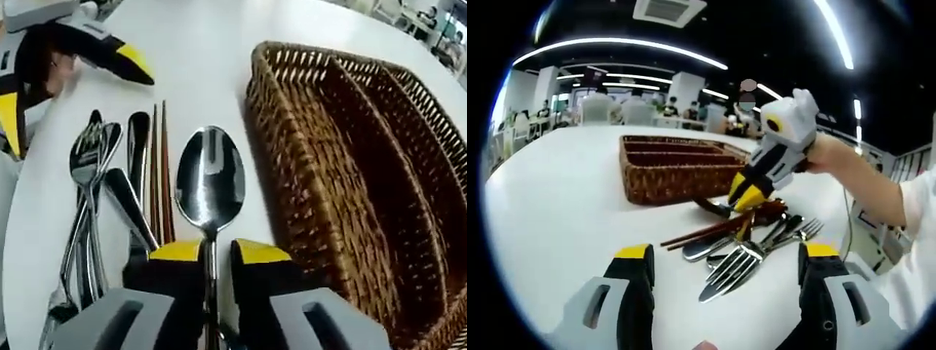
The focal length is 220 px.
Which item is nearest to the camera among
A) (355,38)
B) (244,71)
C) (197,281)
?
(197,281)

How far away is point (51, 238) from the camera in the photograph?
0.110 metres

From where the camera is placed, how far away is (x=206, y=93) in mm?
200

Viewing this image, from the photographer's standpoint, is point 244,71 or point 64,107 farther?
point 244,71

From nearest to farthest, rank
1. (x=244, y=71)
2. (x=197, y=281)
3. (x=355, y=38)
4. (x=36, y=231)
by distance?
(x=197, y=281) < (x=36, y=231) < (x=244, y=71) < (x=355, y=38)

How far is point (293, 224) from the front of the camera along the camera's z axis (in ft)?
0.407

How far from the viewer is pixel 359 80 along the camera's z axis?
21.0 centimetres

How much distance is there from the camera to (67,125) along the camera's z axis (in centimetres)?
15.8

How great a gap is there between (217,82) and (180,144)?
8.8 centimetres

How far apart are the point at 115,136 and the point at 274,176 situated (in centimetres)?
12.7

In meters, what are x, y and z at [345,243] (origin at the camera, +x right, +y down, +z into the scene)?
(0.080, 0.051, 0.136)

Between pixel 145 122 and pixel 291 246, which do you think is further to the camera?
pixel 145 122

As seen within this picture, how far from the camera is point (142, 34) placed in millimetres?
257

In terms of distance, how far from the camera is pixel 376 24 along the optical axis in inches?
21.44

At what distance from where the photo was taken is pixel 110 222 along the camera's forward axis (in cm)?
12.7

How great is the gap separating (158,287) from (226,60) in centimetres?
24.3

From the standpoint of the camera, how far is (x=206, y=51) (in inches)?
9.48

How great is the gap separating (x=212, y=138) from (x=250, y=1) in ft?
1.456

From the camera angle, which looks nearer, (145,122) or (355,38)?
(145,122)

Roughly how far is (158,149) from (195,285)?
115 millimetres

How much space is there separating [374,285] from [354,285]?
0.019m

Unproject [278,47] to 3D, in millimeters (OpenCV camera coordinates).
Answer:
(43, -113, 168)

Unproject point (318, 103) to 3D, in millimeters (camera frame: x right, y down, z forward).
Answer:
(88, -70, 202)
